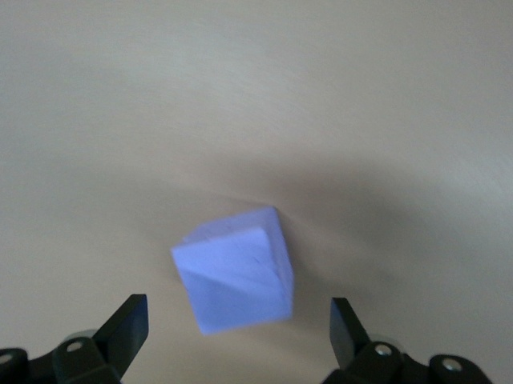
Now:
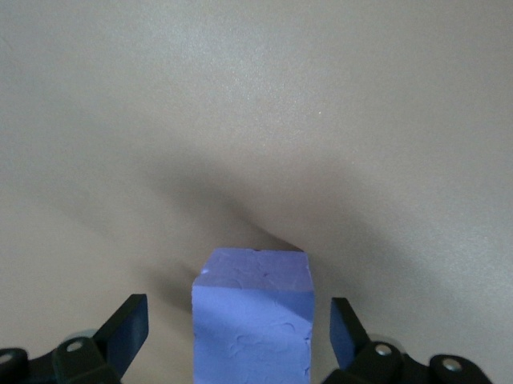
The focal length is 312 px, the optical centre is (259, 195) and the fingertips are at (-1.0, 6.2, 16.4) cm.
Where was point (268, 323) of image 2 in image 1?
[238, 264]
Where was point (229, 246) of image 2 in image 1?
[209, 221]
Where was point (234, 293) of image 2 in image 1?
[204, 248]
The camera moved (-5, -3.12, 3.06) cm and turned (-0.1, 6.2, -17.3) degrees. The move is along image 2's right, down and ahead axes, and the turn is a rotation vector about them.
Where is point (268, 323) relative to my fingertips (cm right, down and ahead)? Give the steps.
Match in image 1: (238, 264)
Lens distortion: small
With the camera's turn undone = (238, 264) rotated by (0.1, -6.2, 17.3) degrees = (184, 250)
Disparity in x = 184 - 268 = -84 px
Pixels from centre = 184 - 259 = -75 px
Depth = (focal length * move right - pixels from centre * move ahead) / disparity = (312 * (-5) - (-75) * 3.06) / (-84) = (-1560 - (-229.5)) / (-84) = -1330.5 / (-84) = 15.8 cm
Right of the camera = (x - centre x) * depth / focal length = (268 - 259) * 15.8 / 312 = 0.5 cm
Down from the camera = (y - centre y) * depth / focal length = (323 - 195) * 15.8 / 312 = 6.5 cm
From the fingertips = (right, down, depth) - fingertips = (0.5, 6.5, 15.8) - (-1.0, 6.2, 16.4) = (1.5, 0.3, -0.6) cm
If I closed now, would that point be between the fingertips? yes
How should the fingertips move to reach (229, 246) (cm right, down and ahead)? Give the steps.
Match in image 1: (209, 221)
Lens distortion: small
With the camera's turn undone = (209, 221) rotated by (0.1, -6.2, 17.3) degrees = (169, 200)
Disparity in x = 169 - 229 = -60 px
Pixels from centre = 169 - 259 = -90 px
Depth = (focal length * move right - pixels from centre * move ahead) / disparity = (312 * (-5) - (-90) * 3.06) / (-60) = (-1560 - (-275.4)) / (-60) = -1284.6 / (-60) = 21.4 cm
Right of the camera = (x - centre x) * depth / focal length = (229 - 259) * 21.4 / 312 = -2.1 cm
Down from the camera = (y - centre y) * depth / focal length = (246 - 195) * 21.4 / 312 = 3.5 cm
From the fingertips = (right, down, depth) - fingertips = (-2.1, 3.5, 21.4) - (-1.0, 6.2, 16.4) = (-1.1, -2.7, 5.0) cm
If I closed now, would that point be between the fingertips? no
